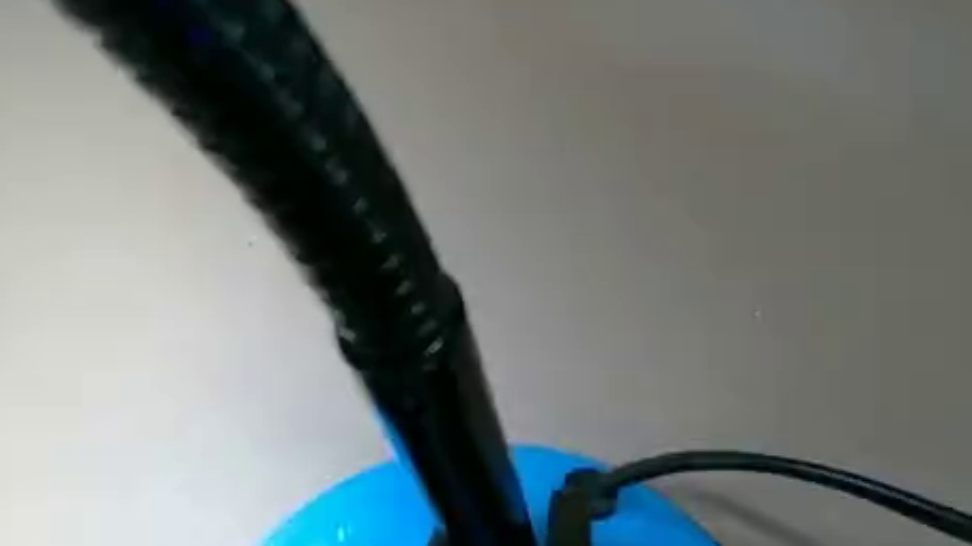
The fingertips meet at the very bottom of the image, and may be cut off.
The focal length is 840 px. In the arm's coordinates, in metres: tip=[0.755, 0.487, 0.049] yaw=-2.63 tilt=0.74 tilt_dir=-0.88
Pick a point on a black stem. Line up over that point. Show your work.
Black stem: at (265, 125)
Spot straight below the gripper: (522, 527)
Gap right in the picture ≈ 0.009 m (measured parallel to the ground, though from here the point appears left of the landing spot)
Gap up in the picture ≈ -0.006 m (measured parallel to the ground, though from here the point appears above the landing spot)
Picture right, in the arm's axes = (cos(yaw), sin(yaw)) = (cos(-2.63), sin(-2.63)) = (-0.872, -0.490)
Picture up, in the arm's axes = (-sin(yaw), cos(yaw)) = (0.490, -0.872)
Move = gap right * picture right + gap up * picture up = 0.009 * (-0.872, -0.490) + (-0.006) * (0.490, -0.872) = (-0.011, 0.001) m
Target = tip + move = (0.755, 0.487) + (-0.011, 0.001) = (0.744, 0.488) m
Length of the move = sqrt((-0.011)^2 + 0.001^2) = 0.011 m
Lined up already (within 0.02 m)? 0.011 < 0.02, so yes
